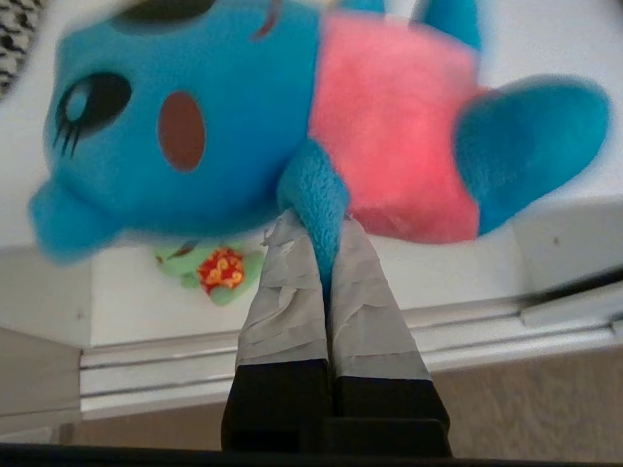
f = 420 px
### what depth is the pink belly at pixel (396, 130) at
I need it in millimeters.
117 millimeters.

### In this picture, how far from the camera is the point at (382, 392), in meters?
0.079 meters.

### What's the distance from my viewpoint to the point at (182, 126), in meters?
0.112 meters.

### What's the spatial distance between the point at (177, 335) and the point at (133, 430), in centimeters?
17.6 centimeters.

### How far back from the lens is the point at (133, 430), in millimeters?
680 millimeters.

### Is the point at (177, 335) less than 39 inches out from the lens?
Yes.

